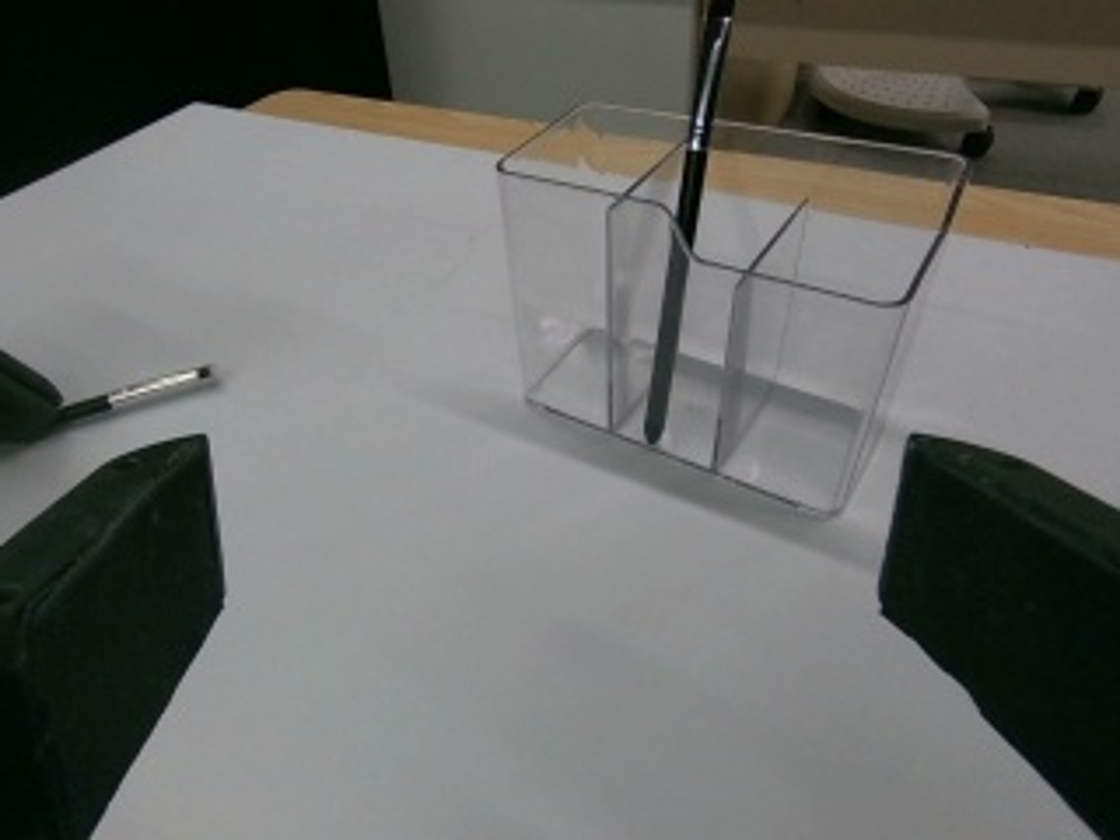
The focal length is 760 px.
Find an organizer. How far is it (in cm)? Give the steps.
Location: (824, 211)
Edge pixels: (504, 204), (904, 342)
Size in the image = √((904 − 504)² + (342 − 204)²) = 423 px
Actual size ≈ 12.5 cm
Distance from the camera = focal length × actual size ÷ size in the image = 760 × 12.5 ÷ 423 = 22.5 cm
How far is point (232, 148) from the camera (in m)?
0.56
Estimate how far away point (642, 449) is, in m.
0.28
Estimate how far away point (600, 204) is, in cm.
22.6
